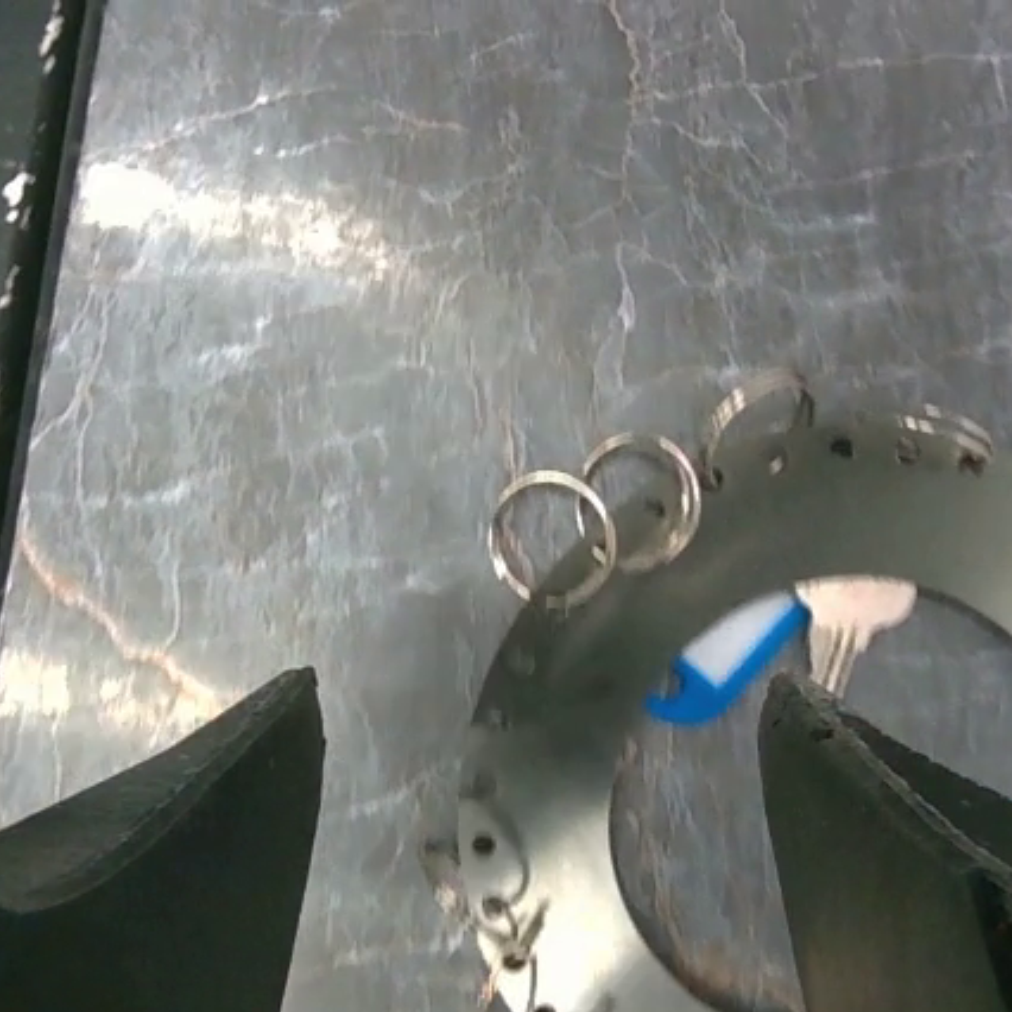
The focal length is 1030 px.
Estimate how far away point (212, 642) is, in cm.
18.0
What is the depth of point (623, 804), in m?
0.186
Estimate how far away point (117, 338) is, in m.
0.175
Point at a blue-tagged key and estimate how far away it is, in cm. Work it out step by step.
Location: (728, 654)
Endpoints: (664, 719), (792, 591)
Apparent span = sqrt((792 - 664)**2 + (719 - 591)**2) = 181 px
Physical span ~ 3.2 cm
Depth = focal length * physical span / apparent span = 1030 * 3.2 / 181 = 18.2 cm
